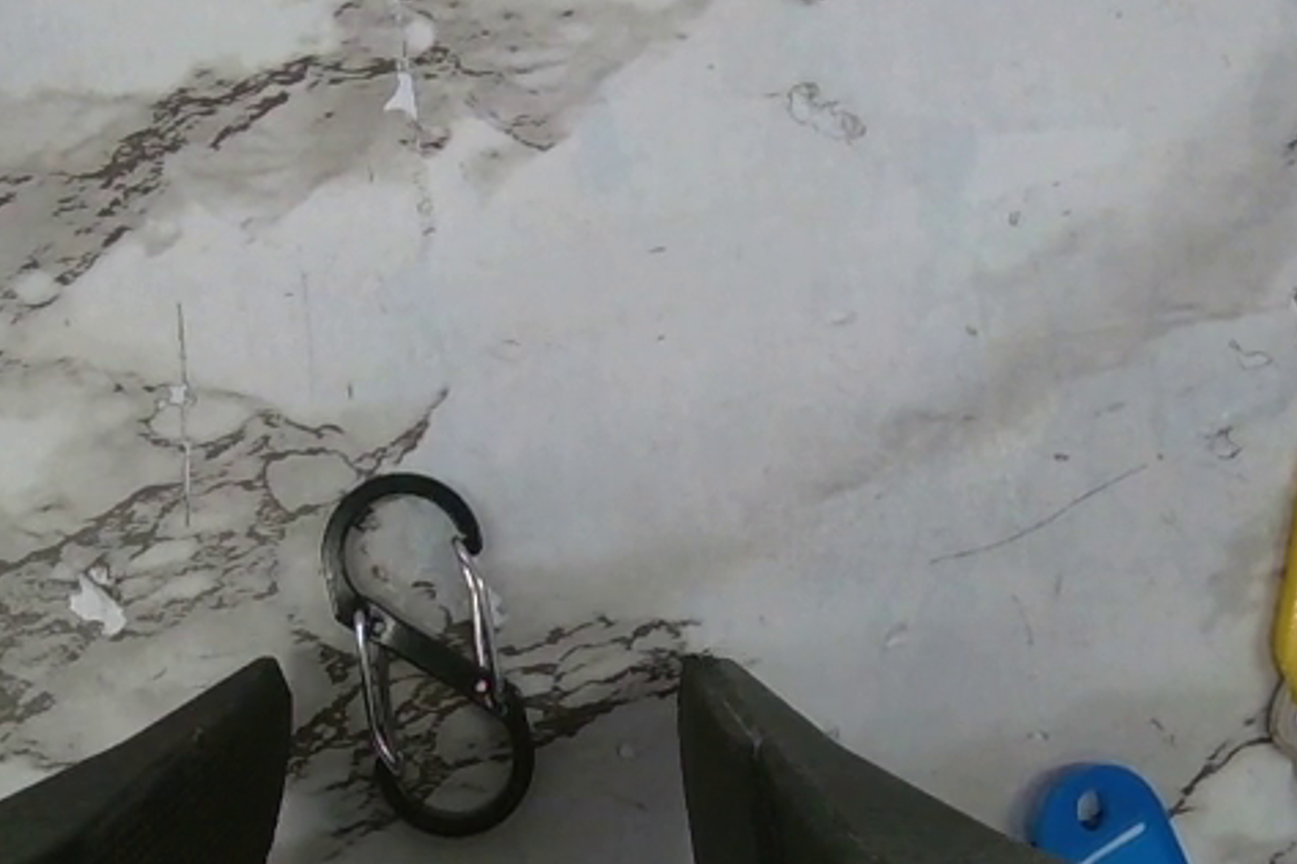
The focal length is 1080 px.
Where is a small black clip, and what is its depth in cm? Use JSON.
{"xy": [382, 632], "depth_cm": 15.0}
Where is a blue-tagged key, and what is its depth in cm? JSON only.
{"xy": [1103, 816], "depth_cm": 15.3}
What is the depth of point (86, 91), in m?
0.155
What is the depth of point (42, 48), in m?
0.155
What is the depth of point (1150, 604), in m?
0.158
